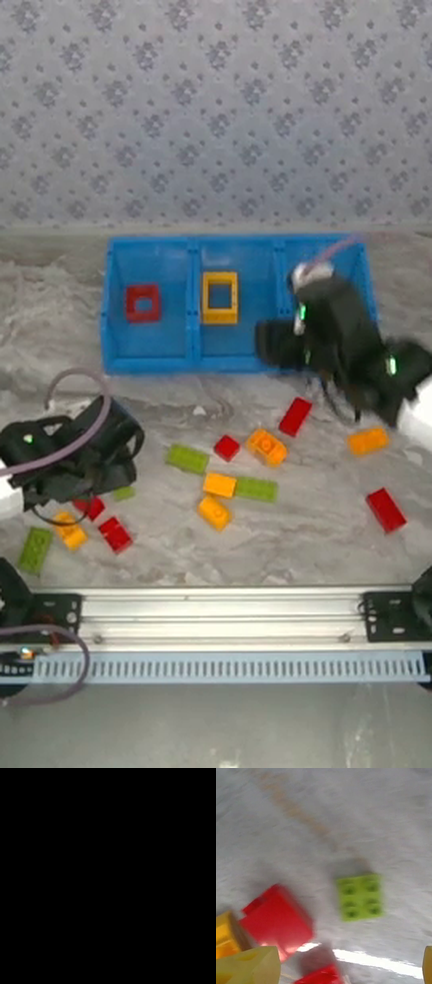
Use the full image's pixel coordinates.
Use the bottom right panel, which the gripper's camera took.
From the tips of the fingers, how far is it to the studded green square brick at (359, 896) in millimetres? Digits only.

82

